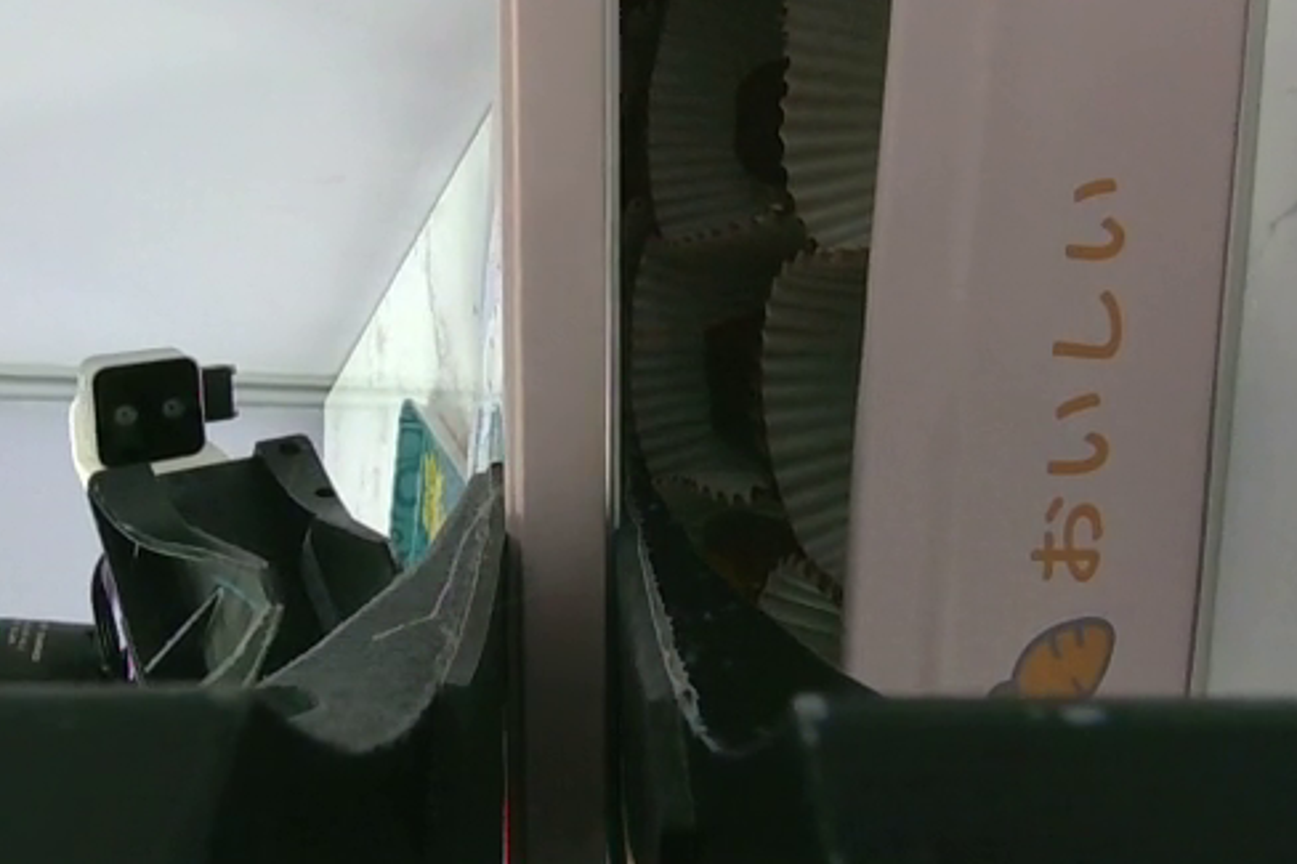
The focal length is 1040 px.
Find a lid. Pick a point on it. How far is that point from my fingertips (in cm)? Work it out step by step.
Where the fingertips would meet: pixel (566, 496), depth ≈ 14.9 cm
Lid: pixel (554, 110), depth ≈ 10.5 cm
Ahead = object depth - fingertip depth = 10.5 - 14.9 = -4.4 cm
Right of the fingertips ≈ -0.1 cm
Down from the fingertips ≈ -4.5 cm
Distance = √(ahead² + right² + down²) = √((-4.4)² + (-0.1)² + (-4.5)²) = 6.3 cm
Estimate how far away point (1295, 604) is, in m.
0.131
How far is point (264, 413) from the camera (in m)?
1.096
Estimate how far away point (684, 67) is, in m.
0.230
